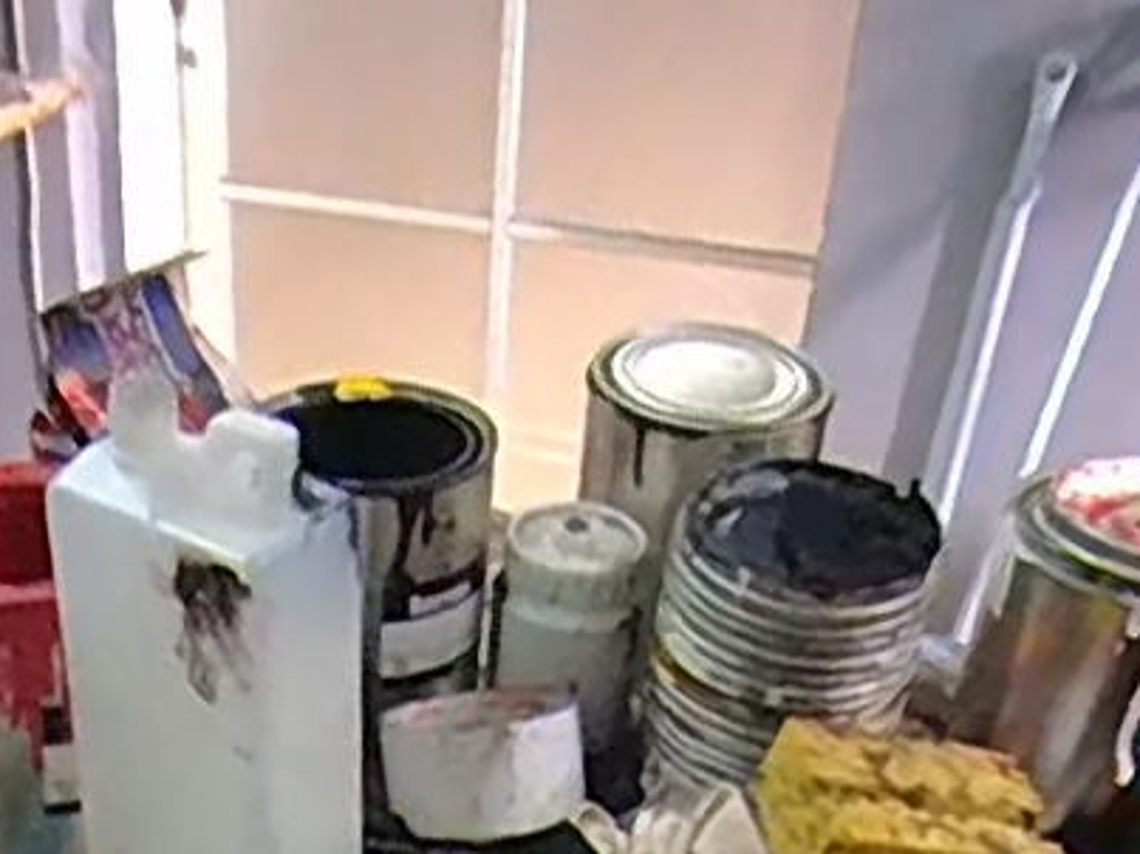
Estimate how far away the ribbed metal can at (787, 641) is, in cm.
69.1
